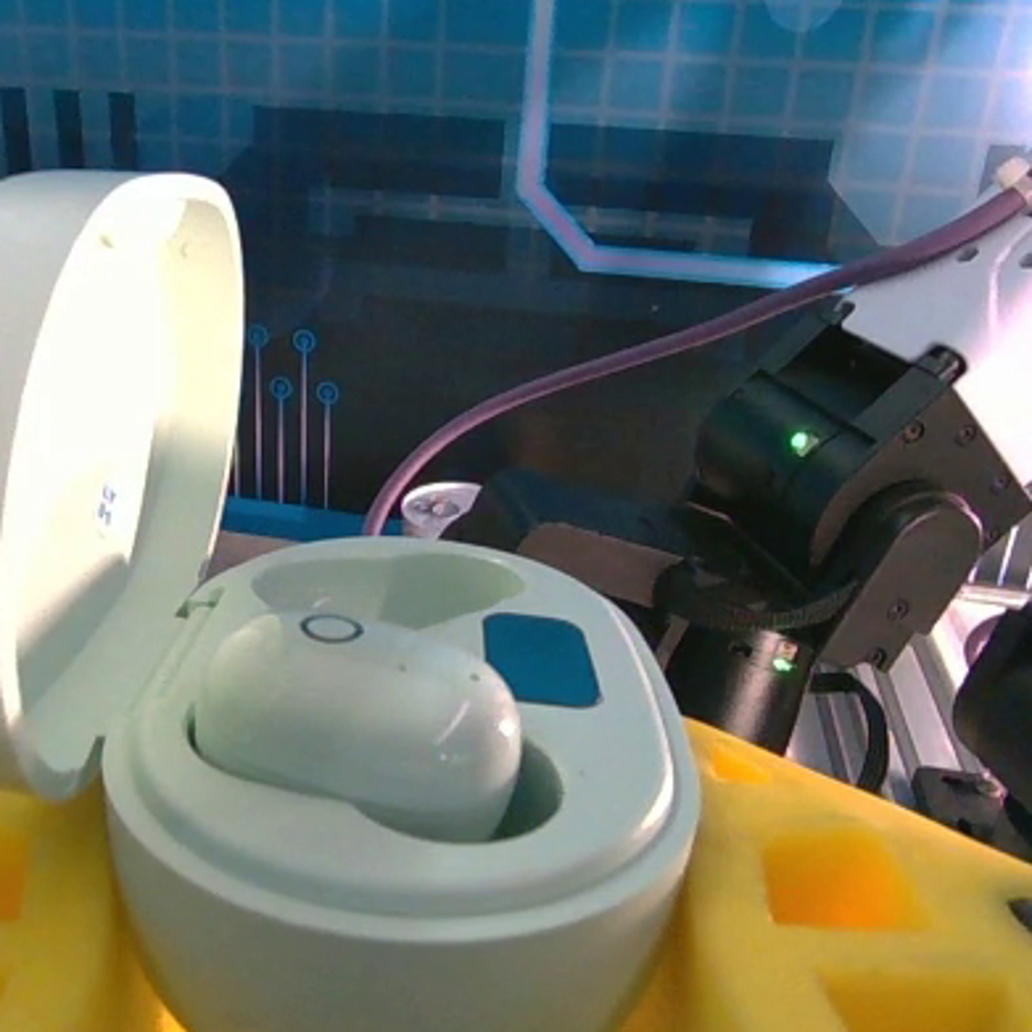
How long is the earbud at its longest point?
1. 0.010 meters
2. 0.021 meters
2.
How far is the earbud from where the picture was taken?
1. 0.014 meters
2. 0.062 meters
3. 0.029 meters
2.
Please determine how far apart the charging case @ 3,547 and the earbud @ 384,719 are.
0.025 meters
